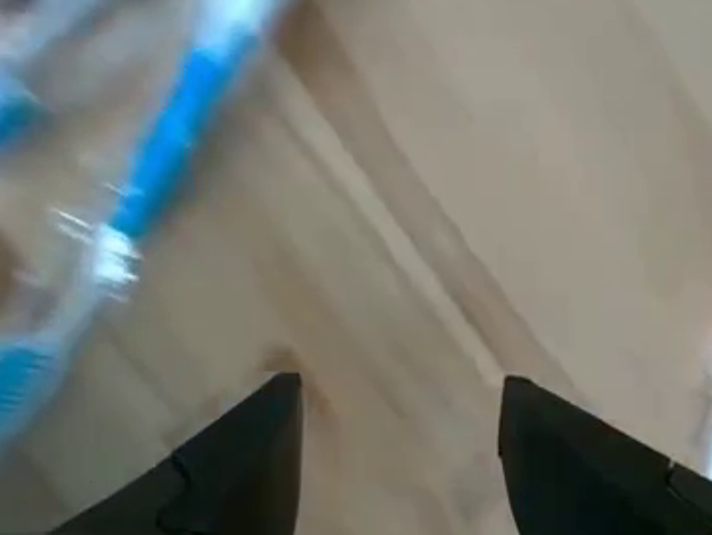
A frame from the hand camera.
distance from camera to point (172, 94) in cm?
=> 16.3 centimetres
Is distance camera to point (457, 10) smaller than 30 centimetres?
=> yes
What's the range from the camera to point (282, 118) in cm?
=> 17.9 centimetres
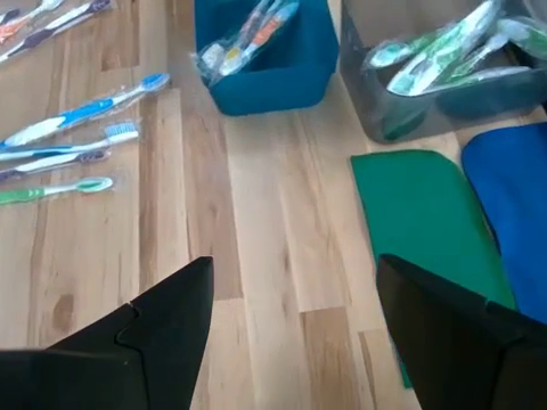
distance from camera to point (498, 313) in cm?
=> 6.9 centimetres
Is distance camera to point (263, 262) smaller than 20 centimetres?
=> no
What's the range from the camera to point (278, 382) in cm?
=> 28.2 centimetres
